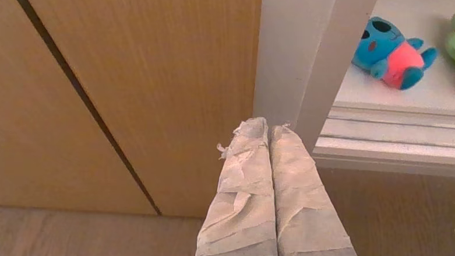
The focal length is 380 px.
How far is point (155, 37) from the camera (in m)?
0.262
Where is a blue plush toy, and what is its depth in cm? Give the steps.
Position in the image: (387, 56)
Edges: (381, 78), (403, 36)
Apparent size = √((403 - 381)² + (78 - 36)²) = 47 px
Actual size ≈ 9.0 cm
Distance from the camera = focal length × actual size / apparent size = 380 × 9.0 / 47 = 72.8 cm
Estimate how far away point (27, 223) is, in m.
0.707
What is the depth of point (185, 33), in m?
0.258
